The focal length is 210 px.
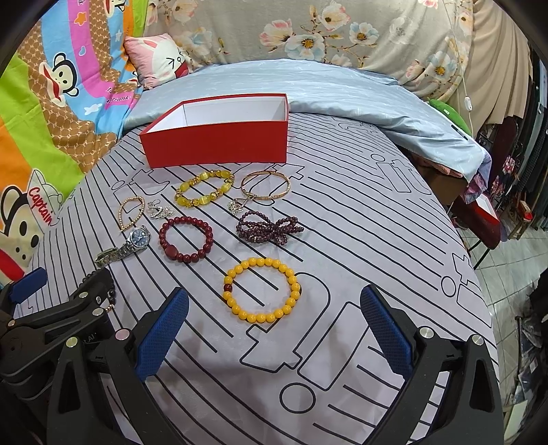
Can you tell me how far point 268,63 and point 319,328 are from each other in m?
1.184

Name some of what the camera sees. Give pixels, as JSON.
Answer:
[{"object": "orange-yellow bead bracelet", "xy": [262, 291]}]

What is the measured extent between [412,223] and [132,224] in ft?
1.142

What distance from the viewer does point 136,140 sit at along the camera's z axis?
0.390 meters

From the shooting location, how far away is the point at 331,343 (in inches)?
5.62

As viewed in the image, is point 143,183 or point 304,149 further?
point 304,149

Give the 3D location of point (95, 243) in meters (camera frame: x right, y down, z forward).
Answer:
(-0.232, 0.017, 0.201)

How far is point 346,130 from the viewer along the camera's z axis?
0.387m

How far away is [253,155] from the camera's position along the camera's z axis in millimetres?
288

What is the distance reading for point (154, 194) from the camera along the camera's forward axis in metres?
0.257

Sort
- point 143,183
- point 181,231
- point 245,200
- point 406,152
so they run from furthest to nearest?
point 406,152 > point 143,183 > point 245,200 > point 181,231

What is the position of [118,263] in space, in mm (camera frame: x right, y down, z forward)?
(-173, 37, 186)

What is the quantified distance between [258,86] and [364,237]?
56.1 cm

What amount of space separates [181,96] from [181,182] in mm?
434

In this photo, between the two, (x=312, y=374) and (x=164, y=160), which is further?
(x=164, y=160)

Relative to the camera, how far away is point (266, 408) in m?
0.110

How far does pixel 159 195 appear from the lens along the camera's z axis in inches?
10.04

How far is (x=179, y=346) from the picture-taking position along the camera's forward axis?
0.137m
